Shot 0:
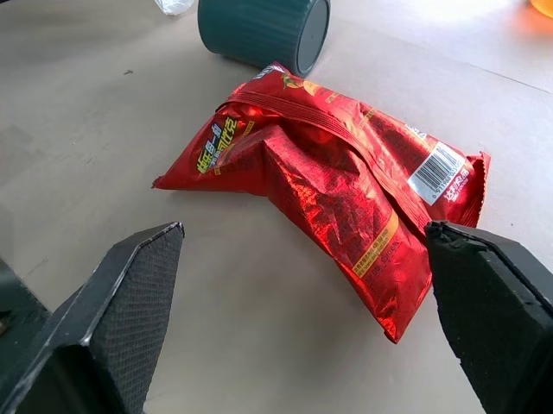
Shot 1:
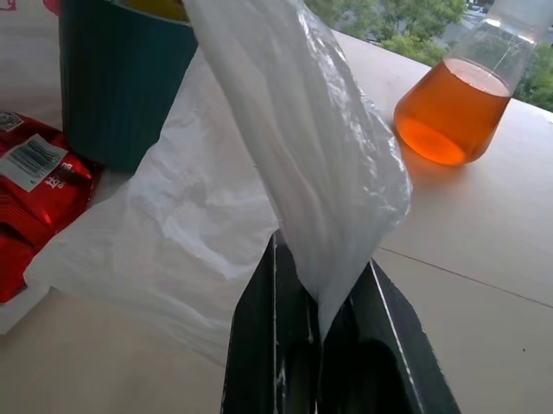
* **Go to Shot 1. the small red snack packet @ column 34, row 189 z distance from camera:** 18 cm.
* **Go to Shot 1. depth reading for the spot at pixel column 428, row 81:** 30 cm.
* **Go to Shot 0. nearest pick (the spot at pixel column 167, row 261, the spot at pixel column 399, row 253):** The spot at pixel column 167, row 261.
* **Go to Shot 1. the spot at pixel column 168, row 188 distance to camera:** 15 cm.
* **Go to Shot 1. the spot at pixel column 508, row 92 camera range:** 29 cm.
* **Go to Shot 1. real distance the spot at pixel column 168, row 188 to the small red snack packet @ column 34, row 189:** 9 cm.
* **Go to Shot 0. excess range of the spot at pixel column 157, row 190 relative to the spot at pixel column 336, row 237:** 7 cm.
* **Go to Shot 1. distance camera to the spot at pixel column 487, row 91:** 28 cm.
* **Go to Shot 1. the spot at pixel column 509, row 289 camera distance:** 24 cm.
